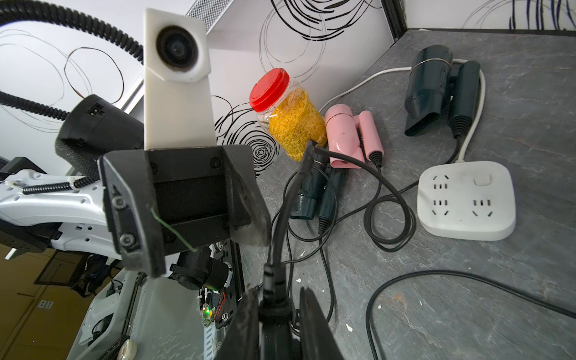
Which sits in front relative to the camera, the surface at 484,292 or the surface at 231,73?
surface at 484,292

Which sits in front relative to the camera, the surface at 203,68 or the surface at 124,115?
surface at 203,68

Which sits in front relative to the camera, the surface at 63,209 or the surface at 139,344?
surface at 63,209

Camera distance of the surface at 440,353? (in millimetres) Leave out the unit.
249

